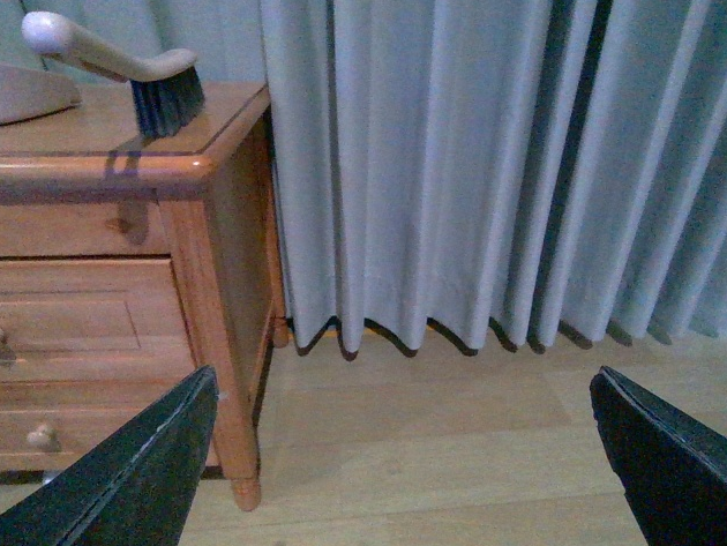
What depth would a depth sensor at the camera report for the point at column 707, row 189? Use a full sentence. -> The camera's distance to the point at column 707, row 189 comes out to 79.9 centimeters.
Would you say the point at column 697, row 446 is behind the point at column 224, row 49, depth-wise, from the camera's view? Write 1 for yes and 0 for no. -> 0
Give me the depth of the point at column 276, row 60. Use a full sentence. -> Along the camera's viewing axis, the point at column 276, row 60 is 64.1 centimeters out.
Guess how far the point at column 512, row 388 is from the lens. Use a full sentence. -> The estimated depth of the point at column 512, row 388 from the camera is 86.6 centimeters.
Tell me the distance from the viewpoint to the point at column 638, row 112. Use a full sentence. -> Seen from the camera, the point at column 638, row 112 lies at a depth of 71.1 centimeters.
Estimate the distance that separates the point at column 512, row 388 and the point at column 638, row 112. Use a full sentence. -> The real-world distance between the point at column 512, row 388 and the point at column 638, row 112 is approximately 51.4 centimeters.
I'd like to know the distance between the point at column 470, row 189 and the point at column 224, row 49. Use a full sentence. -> The 3D distance between the point at column 470, row 189 and the point at column 224, row 49 comes to 44.7 centimeters.
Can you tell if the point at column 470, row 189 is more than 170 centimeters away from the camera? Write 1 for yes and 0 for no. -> 0
